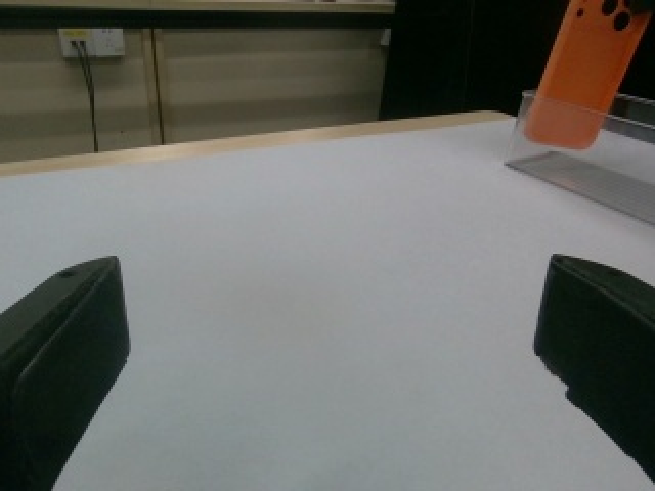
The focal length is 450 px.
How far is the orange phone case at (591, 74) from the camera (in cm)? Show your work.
Actual size: about 6.9 cm
Edges: (550, 58), (618, 85)
Apparent size = sqrt((618 - 550)^2 + (85 - 58)^2) = 73 px
Depth = focal length * actual size / apparent size = 450 * 6.9 / 73 = 42.5 cm
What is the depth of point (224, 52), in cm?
149.6
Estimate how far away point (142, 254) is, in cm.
28.9
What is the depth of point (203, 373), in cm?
20.9
